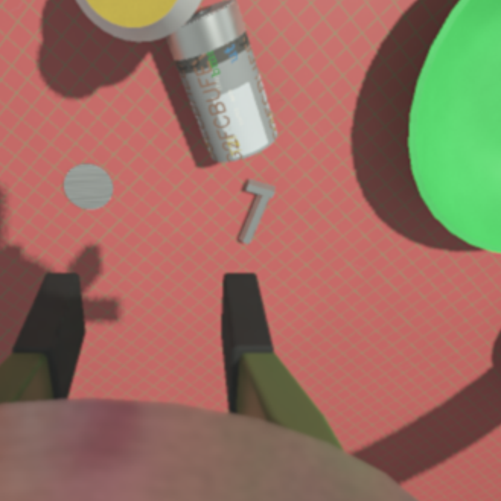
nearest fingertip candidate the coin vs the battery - The battery
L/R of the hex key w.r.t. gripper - Right
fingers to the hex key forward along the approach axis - 15.5 centimetres
